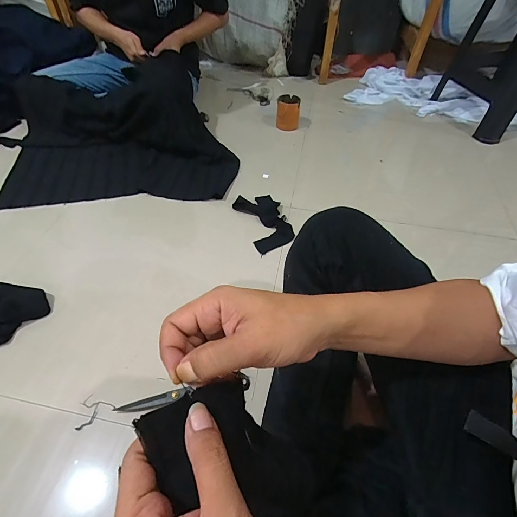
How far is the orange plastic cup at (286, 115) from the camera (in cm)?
111.1
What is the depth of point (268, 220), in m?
0.826
